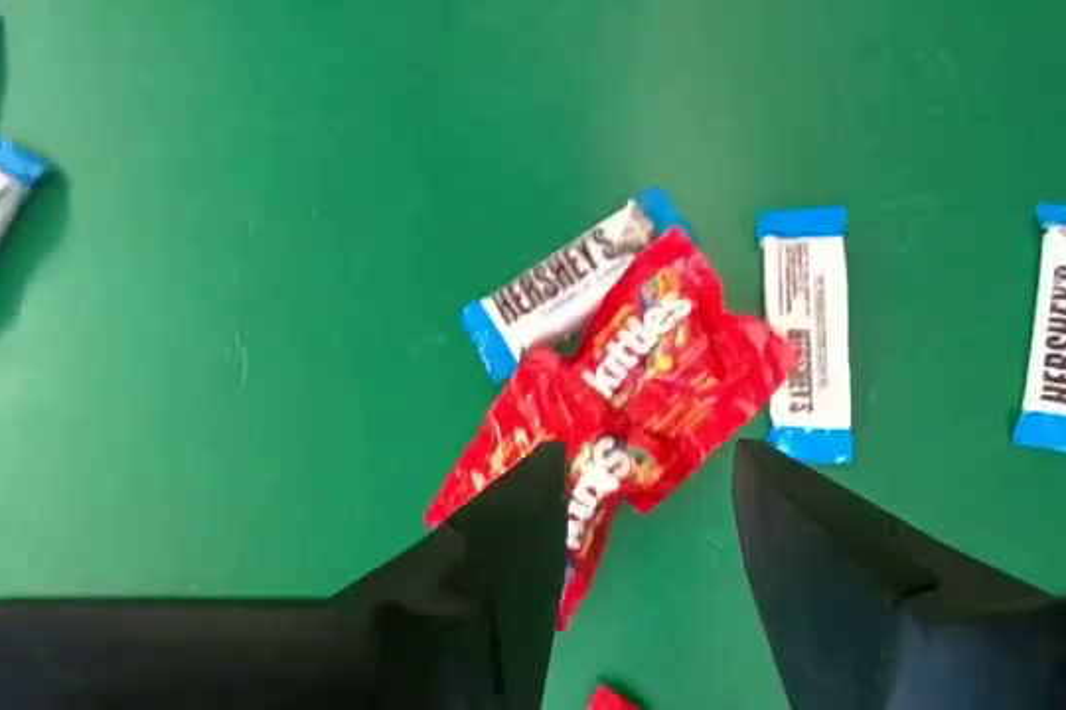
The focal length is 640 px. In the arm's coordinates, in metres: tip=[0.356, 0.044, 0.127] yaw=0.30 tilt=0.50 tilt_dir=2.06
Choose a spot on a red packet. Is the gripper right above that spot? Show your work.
Red packet: at (678, 367)
Where the gripper would land: (664, 460)
Error right in the picture ≈ 0.006 m
Error up in the picture ≈ 0.033 m
Picture right, in the arm's axes = (cos(yaw), sin(yaw)) = (cos(0.30), sin(0.30)) = (0.955, 0.296)
Picture up, in the arm's axes = (-sin(yaw), cos(yaw)) = (-0.296, 0.955)
Move = error right · picture right + error up · picture up = 0.006 · (0.955, 0.296) + 0.033 · (-0.296, 0.955) = (-0.004, 0.033) m
Goal = tip + move = (0.356, 0.044) + (-0.004, 0.033) = (0.352, 0.077) m
Length of the move = √((-0.004)² + 0.033²) = 0.033 m
Lined up (within 0.02 m)? 0.033 ≥ 0.02, so no
